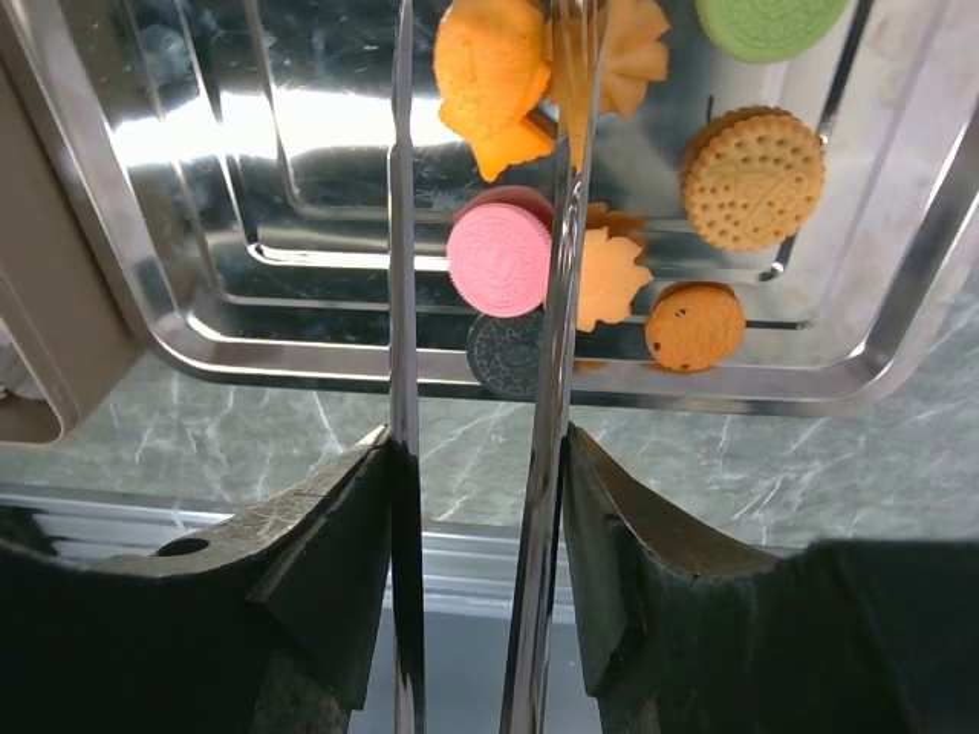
Placing cropped thumbnails of the round orange cookie at [695, 324] and the orange figure-shaped cookie at [491, 68] side by side in their original left-to-right order, which would be at the right end, the round orange cookie at [695, 324] or the orange figure-shaped cookie at [491, 68]?
Answer:
the round orange cookie
Which has fewer pixel columns between it and the image's right edge: the pink cookie at [497, 248] or the round orange cookie at [695, 324]?
Answer:
the round orange cookie
